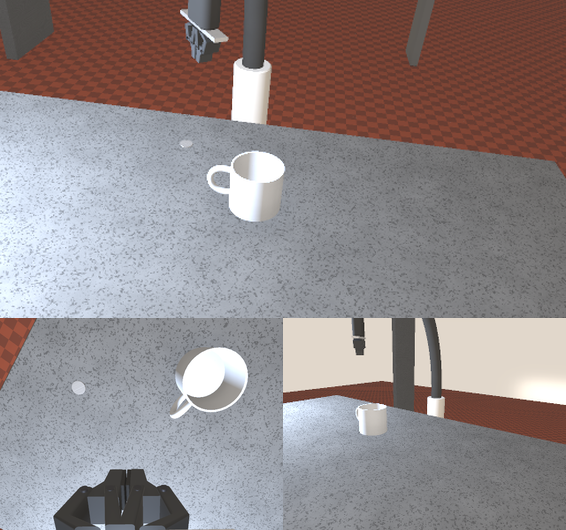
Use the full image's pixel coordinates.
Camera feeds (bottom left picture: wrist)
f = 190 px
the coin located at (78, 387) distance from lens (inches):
13.1
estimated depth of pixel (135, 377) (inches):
12.8
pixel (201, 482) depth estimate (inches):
15.7
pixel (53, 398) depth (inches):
13.5
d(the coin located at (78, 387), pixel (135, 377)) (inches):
3.9
